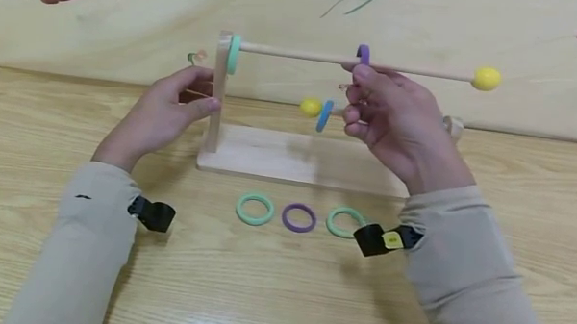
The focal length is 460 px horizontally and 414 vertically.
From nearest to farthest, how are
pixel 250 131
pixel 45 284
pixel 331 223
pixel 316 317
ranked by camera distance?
pixel 45 284 < pixel 316 317 < pixel 331 223 < pixel 250 131

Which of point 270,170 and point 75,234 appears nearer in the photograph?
point 75,234

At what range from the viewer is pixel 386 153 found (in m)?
0.45

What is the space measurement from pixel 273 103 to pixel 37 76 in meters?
0.35

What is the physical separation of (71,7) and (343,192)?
424 mm

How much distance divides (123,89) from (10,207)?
0.24 meters

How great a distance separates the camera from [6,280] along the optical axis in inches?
17.47

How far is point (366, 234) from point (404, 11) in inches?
10.86

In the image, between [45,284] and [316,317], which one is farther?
[316,317]

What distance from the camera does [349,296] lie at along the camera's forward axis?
0.51 m

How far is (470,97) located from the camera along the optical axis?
64.5 cm

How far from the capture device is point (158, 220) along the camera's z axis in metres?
0.46

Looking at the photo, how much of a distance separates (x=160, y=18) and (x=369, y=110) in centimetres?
27.9

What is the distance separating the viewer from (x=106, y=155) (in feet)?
1.35

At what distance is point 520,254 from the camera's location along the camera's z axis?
570 mm

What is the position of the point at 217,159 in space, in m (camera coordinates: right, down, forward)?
(-0.087, -0.003, 0.561)

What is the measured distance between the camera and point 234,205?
21.25 inches

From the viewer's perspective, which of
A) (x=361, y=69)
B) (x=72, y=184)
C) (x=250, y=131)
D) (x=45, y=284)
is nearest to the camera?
(x=45, y=284)

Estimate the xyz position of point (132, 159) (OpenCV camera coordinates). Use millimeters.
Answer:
(-151, -2, 430)

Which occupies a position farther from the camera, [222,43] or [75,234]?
[222,43]

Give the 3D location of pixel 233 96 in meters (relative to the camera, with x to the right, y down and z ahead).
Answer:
(-0.076, -0.102, 0.640)

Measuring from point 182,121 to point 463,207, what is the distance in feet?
0.84

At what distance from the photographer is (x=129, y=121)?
0.42 meters
